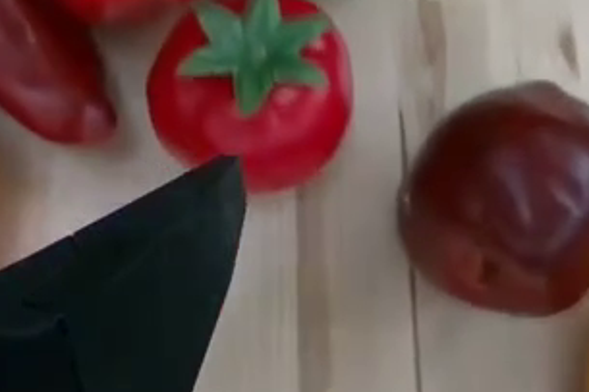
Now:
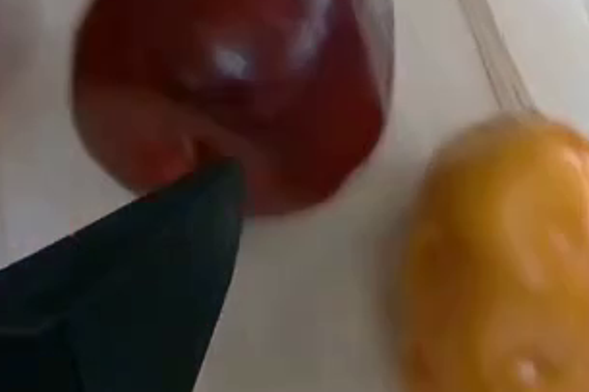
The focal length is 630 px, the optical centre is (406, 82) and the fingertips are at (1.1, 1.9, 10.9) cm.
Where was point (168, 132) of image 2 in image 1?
[472, 253]
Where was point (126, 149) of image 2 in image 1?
[438, 256]
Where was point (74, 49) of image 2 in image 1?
[410, 179]
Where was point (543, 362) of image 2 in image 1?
out of view
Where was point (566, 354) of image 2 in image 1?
out of view
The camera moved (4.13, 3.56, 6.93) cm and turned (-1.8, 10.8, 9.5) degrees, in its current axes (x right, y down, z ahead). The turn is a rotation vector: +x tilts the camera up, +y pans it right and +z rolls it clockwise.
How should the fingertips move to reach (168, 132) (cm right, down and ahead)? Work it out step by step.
Match in image 1: (472, 253)
Lens distortion: small
Without the rotation = (472, 253) rotated by (1.8, -10.8, -9.5) degrees = (379, 228)
Disparity in x = 379 - 168 = 211 px
Pixels from centre = 379 - 406 = -27 px
Depth = (focal length * move right - pixels from centre * move ahead) / disparity = (630 * 4.13 - (-27) * 6.93) / 211 = (2601.9 - (-187.11)) / 211 = 2789.01 / 211 = 13.2 cm
Right of the camera = (x - centre x) * depth / focal length = (168 - 406) * 13.2 / 630 = -5.0 cm
Down from the camera = (y - centre y) * depth / focal length = (132 - 82) * 13.2 / 630 = 1.0 cm
Offset = (right, down, depth) - fingertips = (-5.0, 1.0, 13.2) - (1.1, 1.9, 10.9) = (-6.1, -0.9, 2.3) cm
Between the fingers? no
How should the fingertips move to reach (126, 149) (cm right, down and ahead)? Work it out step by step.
Match in image 1: (438, 256)
Lens distortion: small
Without the rotation = (438, 256) rotated by (1.8, -10.8, -9.5) degrees = (346, 238)
Disparity in x = 346 - 126 = 220 px
Pixels from centre = 346 - 406 = -60 px
Depth = (focal length * move right - pixels from centre * move ahead) / disparity = (630 * 4.13 - (-60) * 6.93) / 220 = (2601.9 - (-415.8)) / 220 = 3017.7 / 220 = 13.7 cm
Right of the camera = (x - centre x) * depth / focal length = (126 - 406) * 13.7 / 630 = -6.1 cm
Down from the camera = (y - centre y) * depth / focal length = (149 - 82) * 13.7 / 630 = 1.5 cm
Offset = (right, down, depth) - fingertips = (-6.1, 1.5, 13.7) - (1.1, 1.9, 10.9) = (-7.2, -0.4, 2.8) cm
Between the fingers? no
